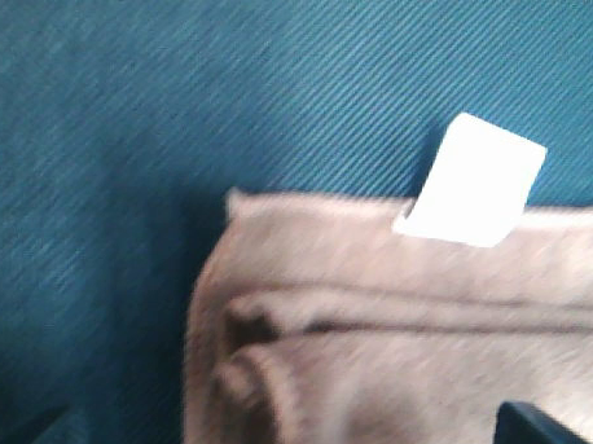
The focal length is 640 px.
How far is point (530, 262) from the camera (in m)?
0.17
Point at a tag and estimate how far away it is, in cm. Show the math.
Location: (469, 203)
Edges: (448, 240), (497, 128)
Apparent span = √((497 - 448)² + (240 - 128)²) = 122 px
Actual span ≈ 3.1 cm
Depth = focal length · actual span / apparent span = 640 · 3.1 / 122 = 16.3 cm
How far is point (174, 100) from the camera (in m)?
0.15
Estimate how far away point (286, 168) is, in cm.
15.3
